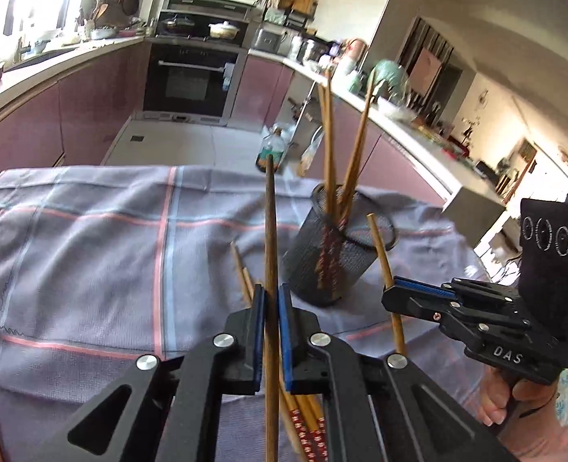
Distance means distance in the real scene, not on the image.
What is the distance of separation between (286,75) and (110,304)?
7.067 feet

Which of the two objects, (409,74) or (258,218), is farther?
(409,74)

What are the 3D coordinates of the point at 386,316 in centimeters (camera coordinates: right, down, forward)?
(11.3, 9.3, 24.6)

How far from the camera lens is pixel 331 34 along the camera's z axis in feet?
5.398

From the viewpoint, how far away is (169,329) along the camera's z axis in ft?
0.537

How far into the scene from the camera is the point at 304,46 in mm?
1591

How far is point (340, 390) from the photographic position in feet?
0.190

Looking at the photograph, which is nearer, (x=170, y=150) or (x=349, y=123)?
(x=349, y=123)

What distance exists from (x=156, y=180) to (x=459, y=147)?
9.912 feet

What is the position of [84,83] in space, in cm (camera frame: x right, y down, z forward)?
(-83.5, -63.0, 66.2)

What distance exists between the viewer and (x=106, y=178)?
236mm

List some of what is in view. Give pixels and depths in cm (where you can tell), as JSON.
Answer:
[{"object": "grey-blue checked cloth", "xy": [86, 250], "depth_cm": 17.4}, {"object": "black mesh cup", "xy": [333, 258]}, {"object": "oven", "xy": [191, 79], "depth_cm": 170.9}, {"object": "dark brown chopstick", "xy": [270, 225]}]

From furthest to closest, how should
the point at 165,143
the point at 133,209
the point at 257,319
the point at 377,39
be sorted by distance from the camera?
the point at 165,143 > the point at 377,39 > the point at 133,209 > the point at 257,319

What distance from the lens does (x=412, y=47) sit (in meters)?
2.310

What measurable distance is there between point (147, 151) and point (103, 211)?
1609 mm

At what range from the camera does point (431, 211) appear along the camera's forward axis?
0.496 m

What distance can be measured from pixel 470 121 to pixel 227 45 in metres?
4.195

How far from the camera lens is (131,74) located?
1.342 meters
